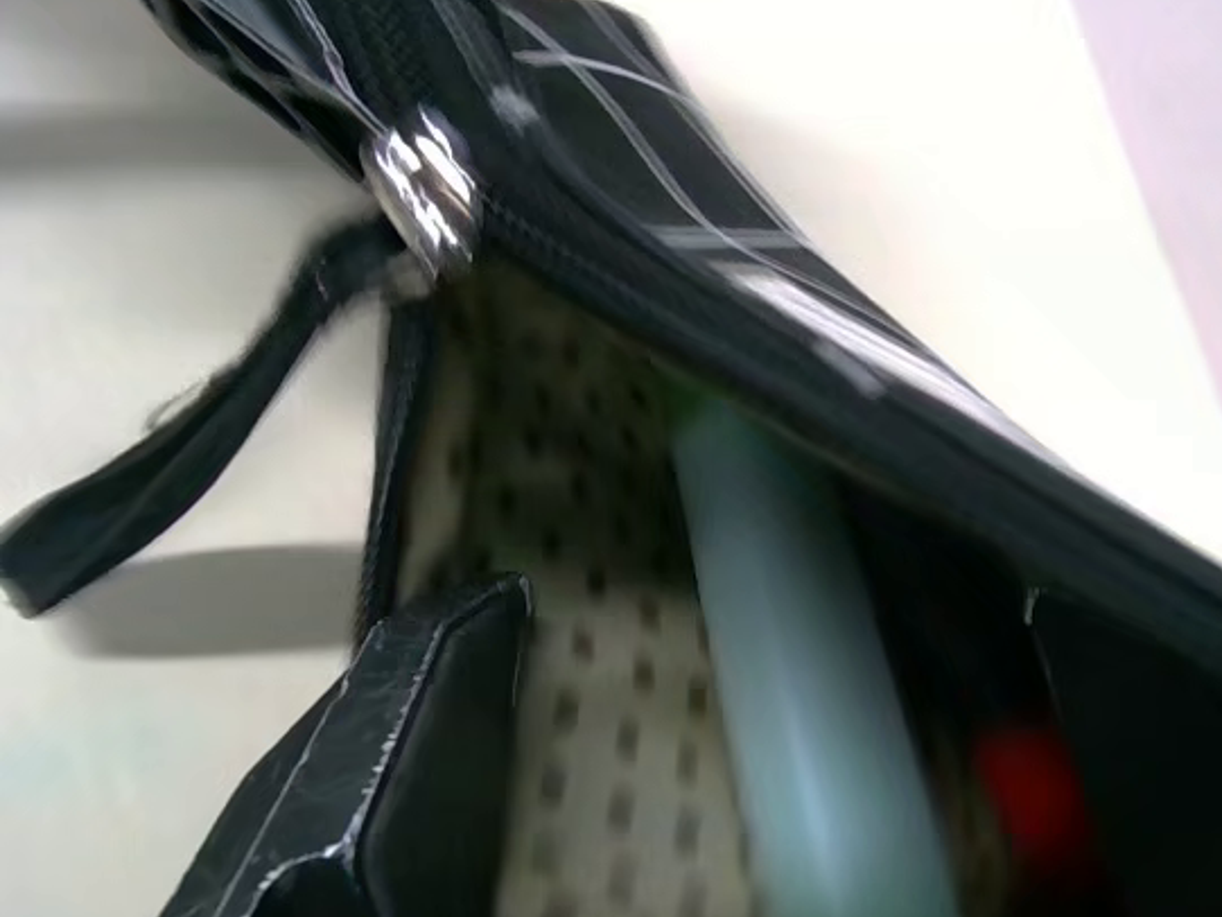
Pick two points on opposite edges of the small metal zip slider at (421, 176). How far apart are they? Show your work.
Actual span: about 1.5 cm
Edges: (404, 123), (452, 271)
Apparent span = sqrt((452 - 404)^2 + (271 - 123)^2) = 156 px
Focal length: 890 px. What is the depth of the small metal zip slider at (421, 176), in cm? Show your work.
Distance = focal length * actual span / apparent span = 890 * 1.5 / 156 = 8.6 cm
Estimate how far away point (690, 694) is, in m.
0.11
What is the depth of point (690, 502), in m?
0.11
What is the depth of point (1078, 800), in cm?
9.3
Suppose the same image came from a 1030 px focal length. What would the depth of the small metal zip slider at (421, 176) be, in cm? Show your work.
Distance = focal length * actual span / apparent span = 1030 * 1.5 / 156 = 9.9 cm
